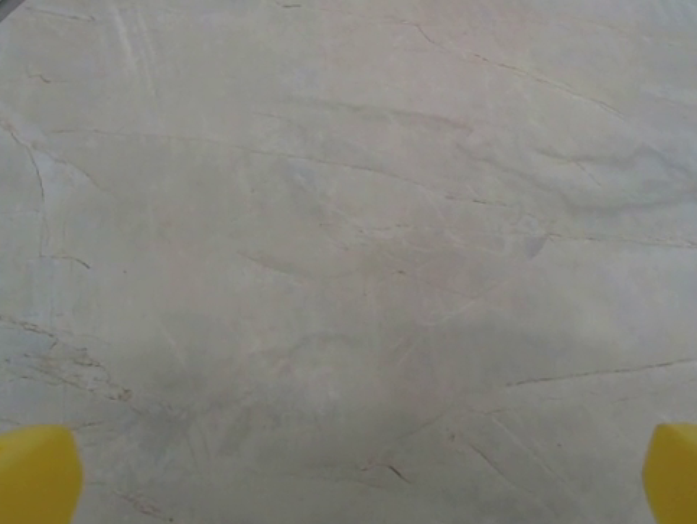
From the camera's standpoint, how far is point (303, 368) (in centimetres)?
16.2

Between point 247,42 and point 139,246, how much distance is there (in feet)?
0.40

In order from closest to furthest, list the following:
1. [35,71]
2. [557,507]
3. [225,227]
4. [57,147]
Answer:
[557,507]
[225,227]
[57,147]
[35,71]

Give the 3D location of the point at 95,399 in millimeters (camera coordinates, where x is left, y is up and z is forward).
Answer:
(69, -37, 156)

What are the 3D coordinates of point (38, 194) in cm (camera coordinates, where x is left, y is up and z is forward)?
(11.1, 2.4, 20.2)

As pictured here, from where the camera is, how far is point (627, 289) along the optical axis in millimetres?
178

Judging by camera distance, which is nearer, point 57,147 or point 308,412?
point 308,412

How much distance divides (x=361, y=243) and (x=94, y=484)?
102 mm

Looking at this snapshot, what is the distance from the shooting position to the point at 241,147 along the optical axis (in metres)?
0.22

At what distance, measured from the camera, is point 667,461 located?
0.09m

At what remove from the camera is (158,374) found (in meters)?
0.16

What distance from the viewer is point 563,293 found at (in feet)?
0.58

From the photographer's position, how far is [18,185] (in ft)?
0.67

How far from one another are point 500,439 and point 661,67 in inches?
7.71

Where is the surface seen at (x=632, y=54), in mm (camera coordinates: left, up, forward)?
(-132, 96, 255)

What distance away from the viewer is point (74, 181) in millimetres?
205

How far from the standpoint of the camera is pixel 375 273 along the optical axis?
0.596ft

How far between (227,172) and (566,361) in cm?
13.2

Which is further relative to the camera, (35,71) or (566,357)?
(35,71)

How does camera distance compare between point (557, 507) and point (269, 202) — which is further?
point (269, 202)

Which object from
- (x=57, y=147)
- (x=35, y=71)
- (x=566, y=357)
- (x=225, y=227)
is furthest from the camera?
(x=35, y=71)

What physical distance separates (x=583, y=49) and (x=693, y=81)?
49 millimetres

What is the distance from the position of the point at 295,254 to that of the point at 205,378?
0.161ft
